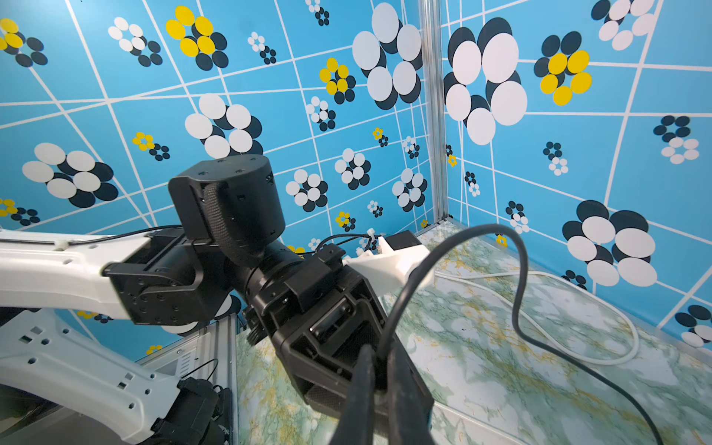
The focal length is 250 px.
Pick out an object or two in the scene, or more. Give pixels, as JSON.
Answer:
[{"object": "black cable", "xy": [523, 270]}, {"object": "white cord", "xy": [578, 356]}]

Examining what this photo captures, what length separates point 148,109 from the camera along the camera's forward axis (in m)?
0.480

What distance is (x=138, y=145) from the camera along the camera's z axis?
1.606ft

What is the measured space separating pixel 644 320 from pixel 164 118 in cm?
100.7

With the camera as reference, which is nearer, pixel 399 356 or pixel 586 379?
pixel 399 356

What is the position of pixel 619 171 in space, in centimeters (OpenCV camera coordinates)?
(43.7, -7.5, 43.4)

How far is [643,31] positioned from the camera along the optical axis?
14.00 inches

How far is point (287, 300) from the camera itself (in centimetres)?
15.2

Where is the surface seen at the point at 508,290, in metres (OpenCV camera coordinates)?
(0.323, 0.159, 0.580)

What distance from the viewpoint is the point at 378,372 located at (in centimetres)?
9.2

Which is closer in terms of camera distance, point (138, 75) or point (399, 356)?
point (399, 356)

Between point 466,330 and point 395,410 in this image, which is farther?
point 466,330

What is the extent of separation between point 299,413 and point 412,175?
25.49 inches

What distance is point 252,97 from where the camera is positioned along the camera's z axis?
1.807 ft

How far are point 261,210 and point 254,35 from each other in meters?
0.509

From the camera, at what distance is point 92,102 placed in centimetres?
44.3

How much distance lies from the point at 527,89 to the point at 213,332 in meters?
0.914

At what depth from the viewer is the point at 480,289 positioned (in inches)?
23.52
